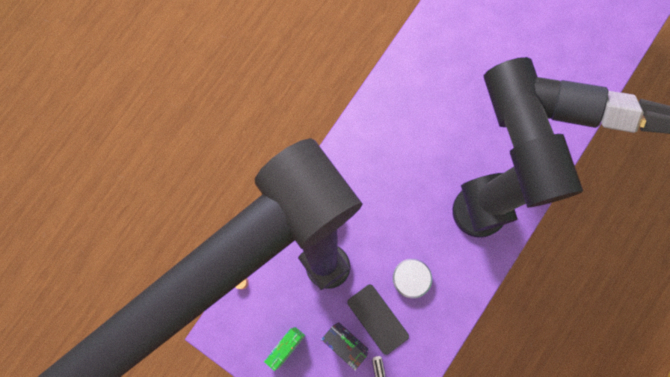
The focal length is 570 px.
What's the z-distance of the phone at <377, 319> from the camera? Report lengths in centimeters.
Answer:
125 centimetres
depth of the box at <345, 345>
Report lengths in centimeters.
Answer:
108 centimetres
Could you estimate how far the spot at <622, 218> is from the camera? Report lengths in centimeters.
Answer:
217 centimetres
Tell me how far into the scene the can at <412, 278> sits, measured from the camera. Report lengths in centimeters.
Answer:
123 centimetres
